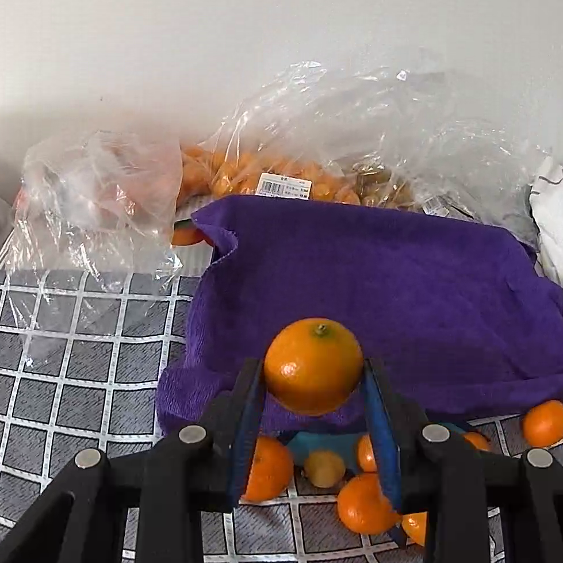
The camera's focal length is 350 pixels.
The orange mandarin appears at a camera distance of 102 millimetres.
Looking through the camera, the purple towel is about 317 millimetres away.
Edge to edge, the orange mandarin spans 30 millimetres.
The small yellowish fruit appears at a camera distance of 191 millimetres.
